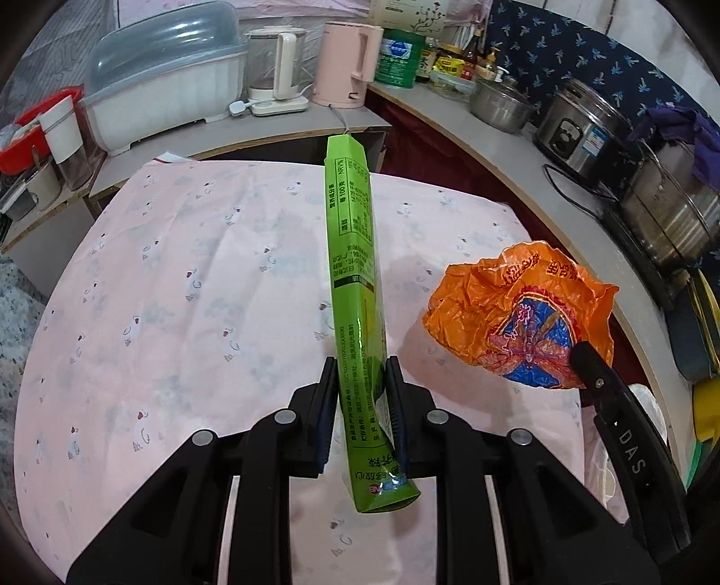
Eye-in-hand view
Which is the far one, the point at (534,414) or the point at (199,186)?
the point at (199,186)
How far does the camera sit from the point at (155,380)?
roughly 0.181 m
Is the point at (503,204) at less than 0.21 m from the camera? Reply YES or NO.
NO
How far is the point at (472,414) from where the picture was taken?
roughly 0.211 m
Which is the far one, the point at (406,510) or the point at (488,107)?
the point at (488,107)
